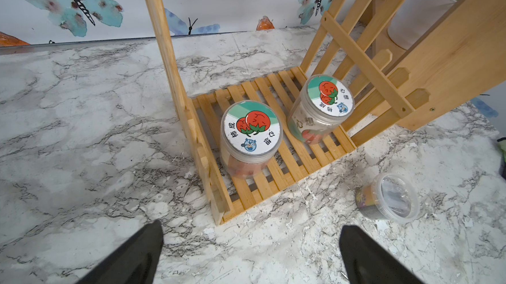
Input: Checking alignment with the jar at [323, 107]: does the arm go left or right? Reply in plain English.
Output: Right, as far as I can tell.
Input: Depth estimate for the jar at [323, 107], please. Reply in plain English.
Output: 28.6 cm, roughly.
